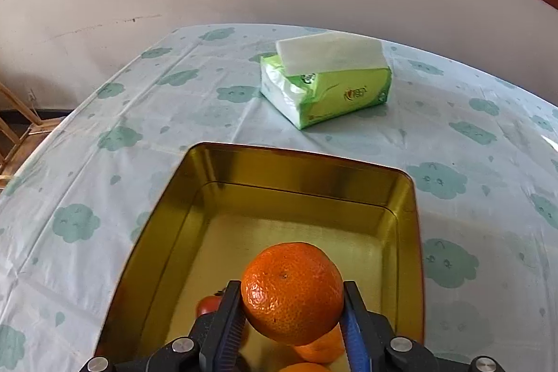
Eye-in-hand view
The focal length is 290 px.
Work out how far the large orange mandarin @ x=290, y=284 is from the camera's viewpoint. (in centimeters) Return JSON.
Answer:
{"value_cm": 9.9}
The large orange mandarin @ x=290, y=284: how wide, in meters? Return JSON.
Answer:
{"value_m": 0.036}
